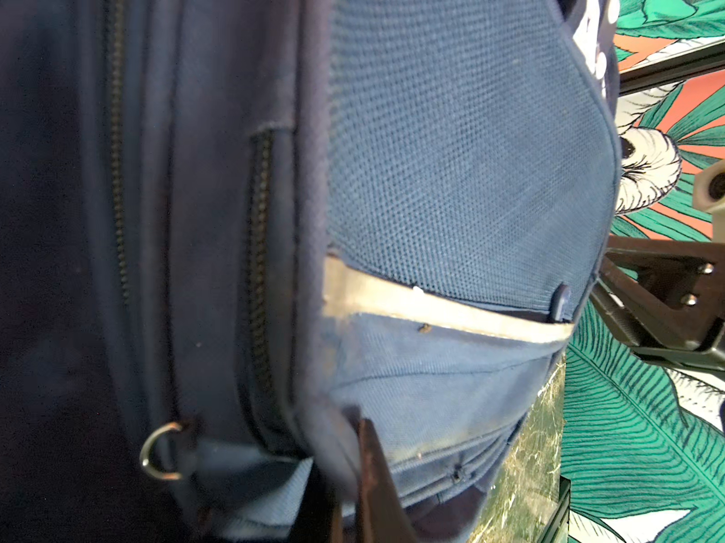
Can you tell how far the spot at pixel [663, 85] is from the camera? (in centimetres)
It's roughly 57.4 centimetres from the lens.
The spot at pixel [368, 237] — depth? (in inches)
Maybe 2.8 inches.
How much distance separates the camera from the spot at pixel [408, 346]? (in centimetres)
9.4 centimetres.
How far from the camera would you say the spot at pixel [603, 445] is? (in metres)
Depth: 0.599 metres.
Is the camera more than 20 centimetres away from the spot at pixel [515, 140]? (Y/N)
N
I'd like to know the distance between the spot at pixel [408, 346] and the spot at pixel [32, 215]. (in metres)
Estimated: 0.097 metres.
